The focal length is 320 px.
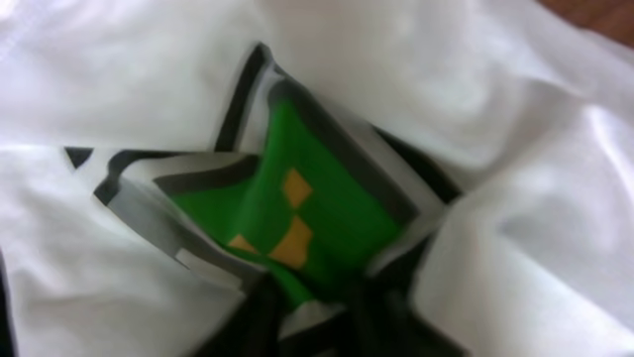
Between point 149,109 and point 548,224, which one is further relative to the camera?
point 149,109

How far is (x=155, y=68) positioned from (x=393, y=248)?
124 millimetres

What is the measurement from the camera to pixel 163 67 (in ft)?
0.457

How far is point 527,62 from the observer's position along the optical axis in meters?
0.121

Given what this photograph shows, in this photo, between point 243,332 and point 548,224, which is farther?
point 548,224

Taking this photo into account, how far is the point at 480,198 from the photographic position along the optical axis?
0.386 ft

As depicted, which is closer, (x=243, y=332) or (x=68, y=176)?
(x=243, y=332)

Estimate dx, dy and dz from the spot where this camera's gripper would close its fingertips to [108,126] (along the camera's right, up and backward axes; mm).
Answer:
(-86, 56, -39)

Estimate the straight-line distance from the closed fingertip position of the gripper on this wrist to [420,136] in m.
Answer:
0.070

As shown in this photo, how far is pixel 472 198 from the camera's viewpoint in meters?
0.118

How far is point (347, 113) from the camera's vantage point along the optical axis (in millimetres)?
129

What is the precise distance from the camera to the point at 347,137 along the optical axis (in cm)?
12.5

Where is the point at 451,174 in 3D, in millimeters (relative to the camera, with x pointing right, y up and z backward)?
(51, 1, -120)

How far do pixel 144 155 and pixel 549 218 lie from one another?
0.156 metres

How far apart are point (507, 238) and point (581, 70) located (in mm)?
68

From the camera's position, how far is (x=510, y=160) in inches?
4.62

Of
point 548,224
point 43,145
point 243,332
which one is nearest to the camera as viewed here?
point 243,332

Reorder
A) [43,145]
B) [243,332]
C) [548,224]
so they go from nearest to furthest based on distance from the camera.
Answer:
1. [243,332]
2. [548,224]
3. [43,145]

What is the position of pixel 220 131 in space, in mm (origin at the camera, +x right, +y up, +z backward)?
(-38, 19, -132)

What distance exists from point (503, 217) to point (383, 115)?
5.8 cm

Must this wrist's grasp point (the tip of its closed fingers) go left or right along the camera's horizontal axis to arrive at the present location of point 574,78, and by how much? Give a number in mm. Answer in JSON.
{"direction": "right", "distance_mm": 96}

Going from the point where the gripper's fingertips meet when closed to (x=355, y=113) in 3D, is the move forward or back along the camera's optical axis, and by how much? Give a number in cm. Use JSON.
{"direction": "forward", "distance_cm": 3.4}

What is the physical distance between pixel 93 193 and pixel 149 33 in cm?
7.3

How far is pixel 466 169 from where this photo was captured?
0.391 ft

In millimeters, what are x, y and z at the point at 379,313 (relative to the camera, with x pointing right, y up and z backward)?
(14, -29, -67)

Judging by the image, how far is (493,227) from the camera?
0.376 ft

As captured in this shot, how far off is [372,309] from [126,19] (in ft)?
0.509
